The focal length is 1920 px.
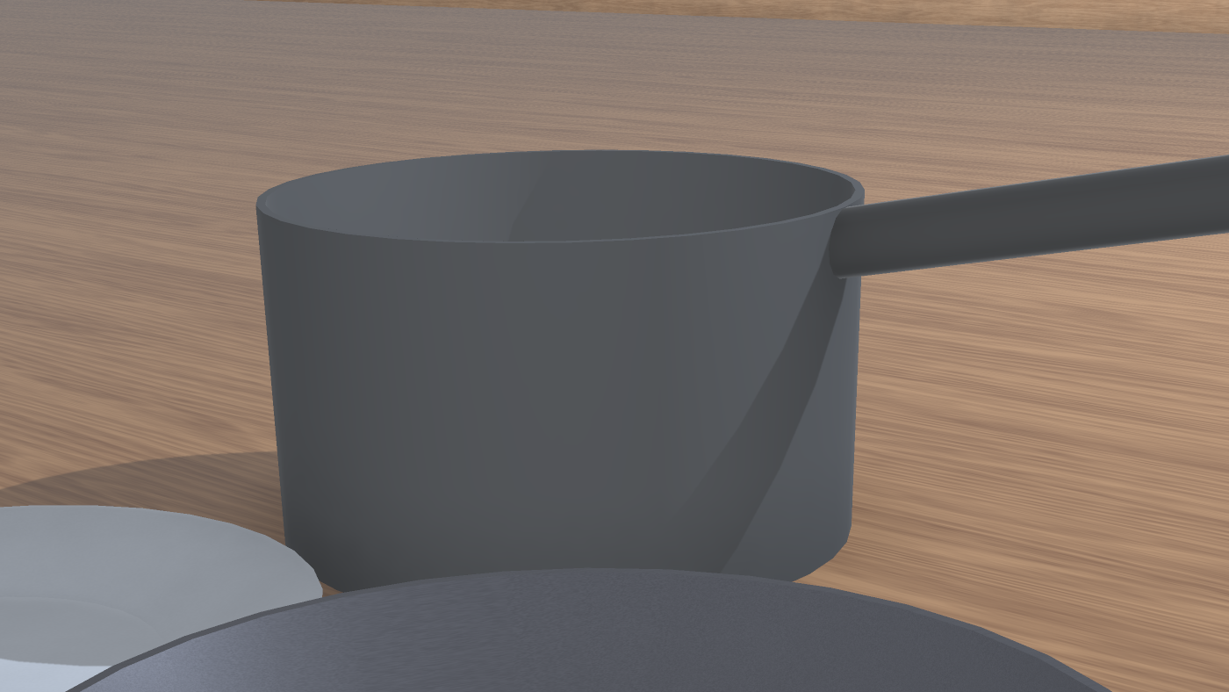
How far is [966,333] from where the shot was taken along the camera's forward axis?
92.9cm

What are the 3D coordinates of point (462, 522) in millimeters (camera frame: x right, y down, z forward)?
(-45, 52, 566)

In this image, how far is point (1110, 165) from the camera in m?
1.474

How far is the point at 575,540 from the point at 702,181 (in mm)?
201

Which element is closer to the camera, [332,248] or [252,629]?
[252,629]

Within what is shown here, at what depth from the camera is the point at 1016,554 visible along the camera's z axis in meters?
0.621

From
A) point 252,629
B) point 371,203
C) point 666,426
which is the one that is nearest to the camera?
point 252,629

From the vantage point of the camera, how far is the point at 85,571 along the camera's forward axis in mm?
595

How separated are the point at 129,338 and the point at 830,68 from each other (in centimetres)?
149.0

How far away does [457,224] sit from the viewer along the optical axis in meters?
0.727

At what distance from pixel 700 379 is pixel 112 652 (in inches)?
7.26

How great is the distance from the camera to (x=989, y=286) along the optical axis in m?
1.036

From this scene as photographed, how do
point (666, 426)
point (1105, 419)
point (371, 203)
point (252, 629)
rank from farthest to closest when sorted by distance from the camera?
point (1105, 419) → point (371, 203) → point (666, 426) → point (252, 629)

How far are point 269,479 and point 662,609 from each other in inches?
10.93

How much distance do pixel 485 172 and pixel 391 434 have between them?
0.606ft

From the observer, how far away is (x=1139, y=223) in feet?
1.780

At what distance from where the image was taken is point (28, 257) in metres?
1.169

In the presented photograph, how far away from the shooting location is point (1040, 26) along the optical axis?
9.541ft

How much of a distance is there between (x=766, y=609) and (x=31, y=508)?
275 mm

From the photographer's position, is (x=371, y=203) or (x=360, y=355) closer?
(x=360, y=355)

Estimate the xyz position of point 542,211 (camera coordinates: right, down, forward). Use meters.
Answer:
(-0.027, -0.052, 0.735)

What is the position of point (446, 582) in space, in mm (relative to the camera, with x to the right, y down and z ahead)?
(-42, 59, 476)
